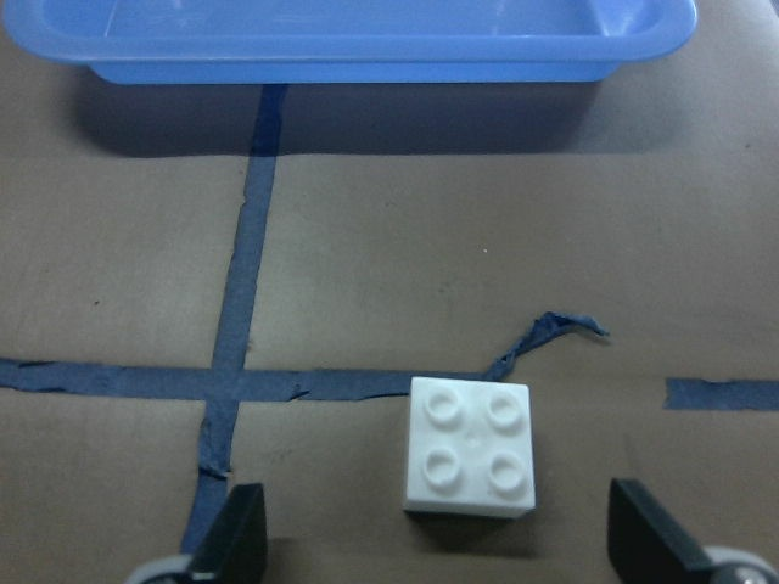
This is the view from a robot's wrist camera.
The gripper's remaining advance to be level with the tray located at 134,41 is 0.050 m.
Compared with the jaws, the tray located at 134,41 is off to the left.
